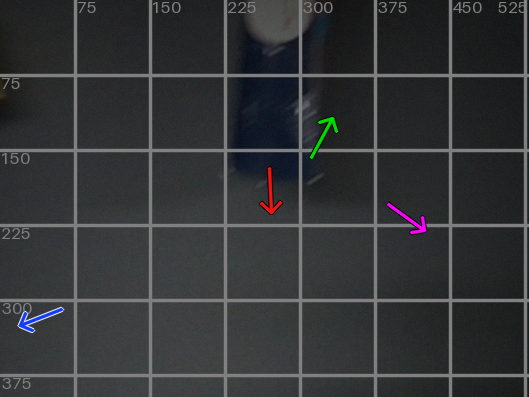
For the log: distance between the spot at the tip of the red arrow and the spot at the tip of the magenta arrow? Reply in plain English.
Looks like 9.2 centimetres.
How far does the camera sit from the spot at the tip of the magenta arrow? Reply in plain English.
The depth is 48.3 centimetres.
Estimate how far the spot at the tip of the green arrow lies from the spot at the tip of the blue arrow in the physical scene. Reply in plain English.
Approximately 22.9 centimetres.
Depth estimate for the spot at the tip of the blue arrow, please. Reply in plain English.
Looks like 48.9 centimetres.
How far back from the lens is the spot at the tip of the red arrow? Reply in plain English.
Roughly 48.1 centimetres.
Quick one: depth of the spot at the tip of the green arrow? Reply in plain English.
Roughly 47.4 centimetres from the viewpoint.
